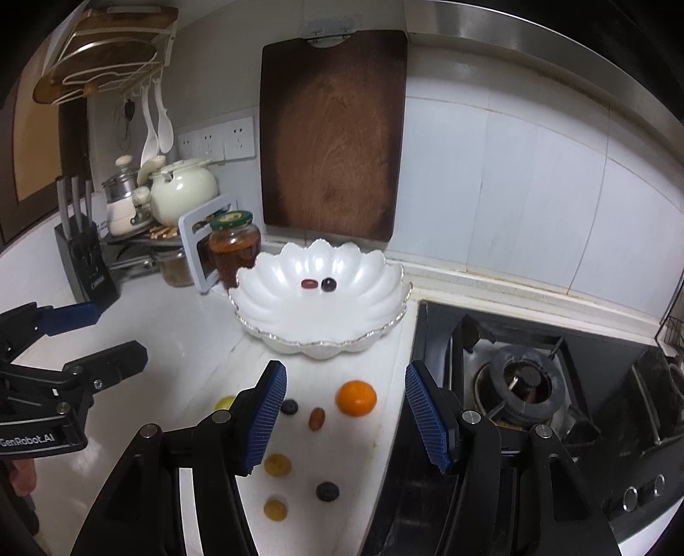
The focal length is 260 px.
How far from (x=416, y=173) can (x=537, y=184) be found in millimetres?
226

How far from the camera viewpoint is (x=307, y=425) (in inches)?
10.98

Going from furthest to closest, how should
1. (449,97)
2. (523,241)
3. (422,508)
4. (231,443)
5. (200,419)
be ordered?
(523,241), (449,97), (200,419), (422,508), (231,443)

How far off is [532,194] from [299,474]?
21.42 inches

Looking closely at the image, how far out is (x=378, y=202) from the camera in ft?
1.421

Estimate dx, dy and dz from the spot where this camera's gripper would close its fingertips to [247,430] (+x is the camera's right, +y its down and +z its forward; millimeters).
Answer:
(-32, 6, -58)

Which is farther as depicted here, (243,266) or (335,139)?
(243,266)

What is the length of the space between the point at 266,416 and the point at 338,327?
0.325 meters

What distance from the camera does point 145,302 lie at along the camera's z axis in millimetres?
462

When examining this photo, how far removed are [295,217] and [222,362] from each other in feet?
0.995

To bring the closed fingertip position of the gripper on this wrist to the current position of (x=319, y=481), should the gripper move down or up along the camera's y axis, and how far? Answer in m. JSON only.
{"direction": "down", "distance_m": 0.156}

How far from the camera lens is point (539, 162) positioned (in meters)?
0.321

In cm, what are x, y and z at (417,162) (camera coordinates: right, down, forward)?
(12.4, -22.7, 40.4)

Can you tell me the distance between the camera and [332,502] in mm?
202

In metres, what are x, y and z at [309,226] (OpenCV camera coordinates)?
(-0.070, -0.131, 0.501)

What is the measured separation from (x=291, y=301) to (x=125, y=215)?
455 millimetres

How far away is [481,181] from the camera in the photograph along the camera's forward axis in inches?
15.08

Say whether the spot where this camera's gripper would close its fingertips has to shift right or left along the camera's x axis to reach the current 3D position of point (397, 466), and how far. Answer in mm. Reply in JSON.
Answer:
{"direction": "right", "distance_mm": 53}

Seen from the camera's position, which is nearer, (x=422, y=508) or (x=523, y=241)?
(x=422, y=508)

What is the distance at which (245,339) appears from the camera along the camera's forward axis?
39.1cm

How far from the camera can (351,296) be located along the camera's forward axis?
0.478 meters

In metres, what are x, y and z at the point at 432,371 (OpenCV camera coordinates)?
(0.120, 0.107, 0.342)

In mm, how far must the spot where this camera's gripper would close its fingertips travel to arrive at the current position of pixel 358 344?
192

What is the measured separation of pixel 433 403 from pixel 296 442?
0.234m

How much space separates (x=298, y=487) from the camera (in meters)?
0.214

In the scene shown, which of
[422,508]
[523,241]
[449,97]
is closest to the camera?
[422,508]

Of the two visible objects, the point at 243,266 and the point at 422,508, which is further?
the point at 243,266
